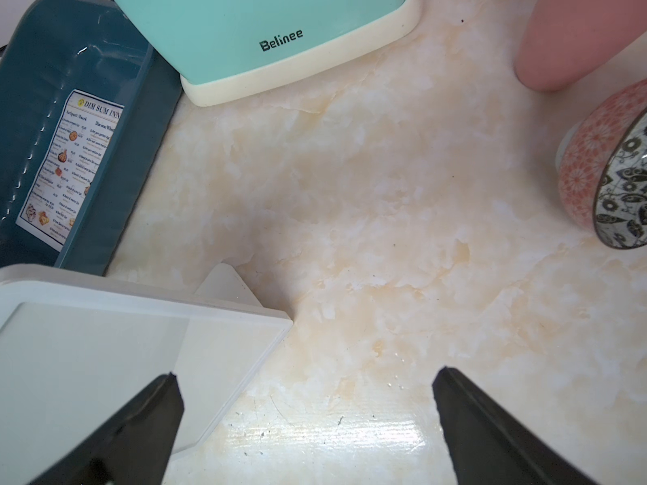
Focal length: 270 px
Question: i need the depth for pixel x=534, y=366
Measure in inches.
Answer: 9.6 in

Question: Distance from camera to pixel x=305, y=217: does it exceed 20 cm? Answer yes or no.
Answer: yes

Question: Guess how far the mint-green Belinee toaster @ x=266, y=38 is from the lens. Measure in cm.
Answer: 26.0 cm

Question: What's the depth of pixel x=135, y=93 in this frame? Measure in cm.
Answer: 27.8 cm

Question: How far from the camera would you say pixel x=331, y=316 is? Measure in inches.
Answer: 11.1 in

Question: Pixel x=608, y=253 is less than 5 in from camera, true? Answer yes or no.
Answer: no

